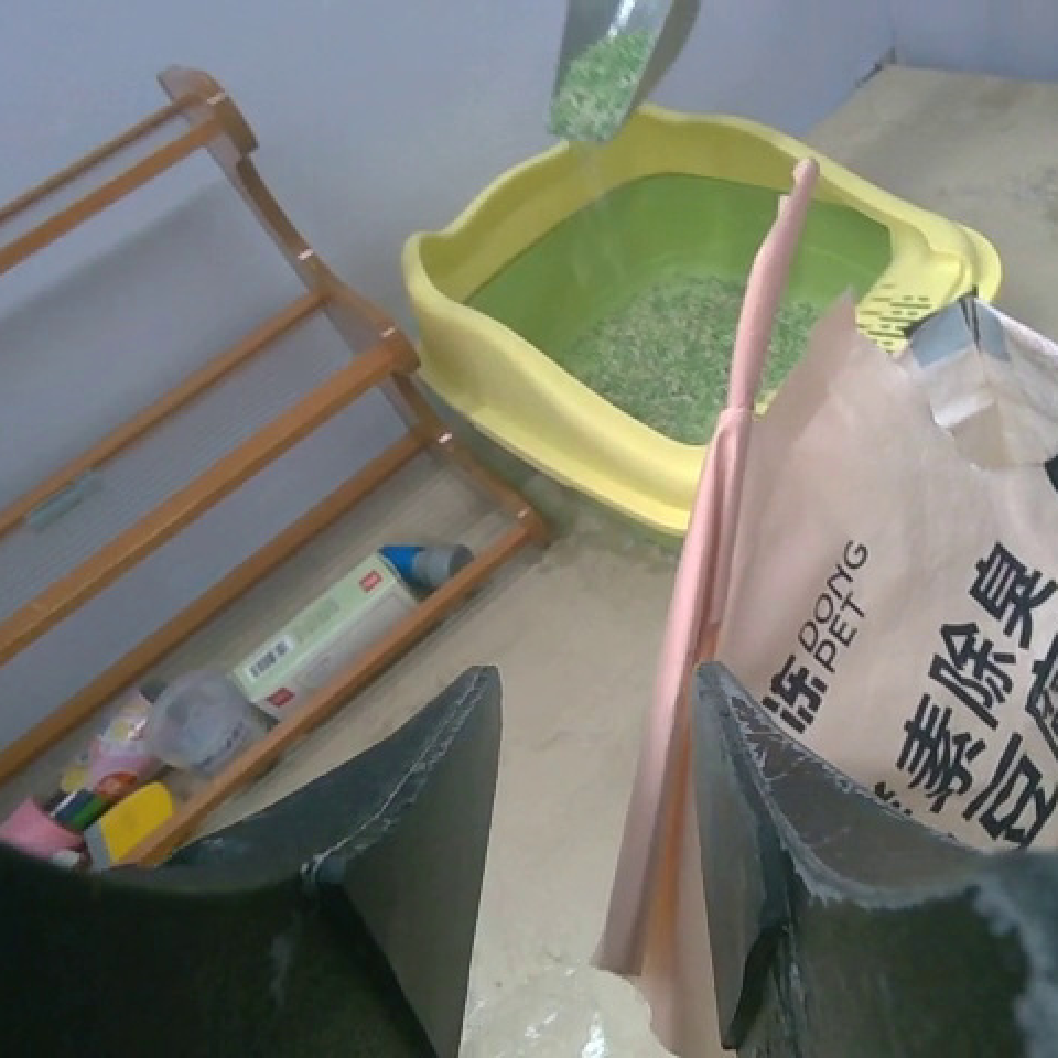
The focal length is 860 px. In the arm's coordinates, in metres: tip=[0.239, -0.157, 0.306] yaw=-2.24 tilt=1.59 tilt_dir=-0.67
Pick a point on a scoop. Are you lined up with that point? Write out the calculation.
Scoop: at (622, 45)
Where the gripper would land if lowered vertically: (644, 757)
Error right in the picture ~ -0.007 m
Error up in the picture ~ 0.419 m
Picture right, in the arm's axes = (cos(yaw), sin(yaw)) = (cos(-2.24), sin(-2.24)) = (-0.620, -0.784)
Picture up, in the arm's axes = (-sin(yaw), cos(yaw)) = (0.784, -0.620)
Move = error right * picture right + error up * picture up = -0.007 * (-0.620, -0.784) + 0.419 * (0.784, -0.620) = (0.333, -0.254) m
Target = tip + move = (0.239, -0.157) + (0.333, -0.254) = (0.572, -0.411) m
Length of the move = sqrt(0.333**2 + (-0.254)**2) = 0.419 m
Lined up (within 0.02 m)? 0.419 >= 0.02, so no
